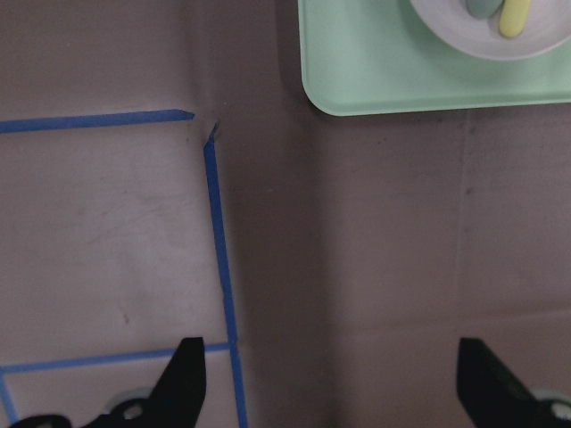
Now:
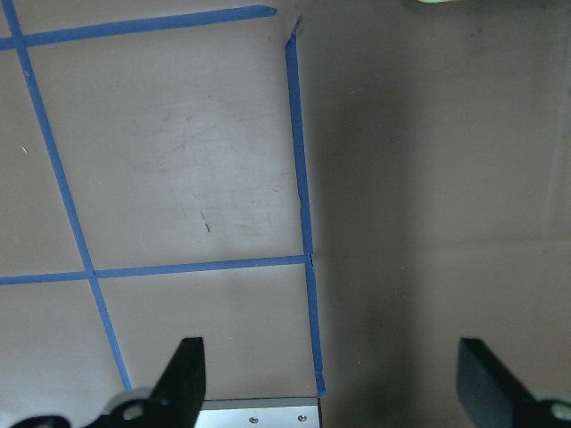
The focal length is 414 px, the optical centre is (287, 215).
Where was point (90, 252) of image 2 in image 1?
out of view
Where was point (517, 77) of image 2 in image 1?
[421, 178]
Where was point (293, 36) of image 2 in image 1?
[211, 138]
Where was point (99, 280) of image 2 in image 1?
[5, 375]
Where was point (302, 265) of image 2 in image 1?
[226, 352]
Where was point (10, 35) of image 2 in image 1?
out of view
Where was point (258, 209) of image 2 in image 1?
[179, 299]
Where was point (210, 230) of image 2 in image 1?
[128, 321]
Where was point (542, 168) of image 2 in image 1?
[447, 258]
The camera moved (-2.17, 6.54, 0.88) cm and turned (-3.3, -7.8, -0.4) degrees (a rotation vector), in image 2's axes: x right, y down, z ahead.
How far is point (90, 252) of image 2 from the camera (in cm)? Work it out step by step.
Match in image 1: out of view, so can't triangulate
Depth by eye ≈ 44.3 cm
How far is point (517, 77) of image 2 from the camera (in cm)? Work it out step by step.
Match in image 1: (421, 178)
Lens distortion: small
With the camera's turn undone = (421, 178) rotated by (3.3, 7.8, 0.4) degrees = (488, 152)
Shift in y = 152 - 77 = 75 px
Pixels from centre = 152 - 215 = -63 px
Depth = (focal length · move down - pixels from centre · move ahead) / shift = (414 · 6.54 - (-63) · 0.88) / 75 = (2707.56 - (-55.44)) / 75 = 2763 / 75 = 36.8 cm
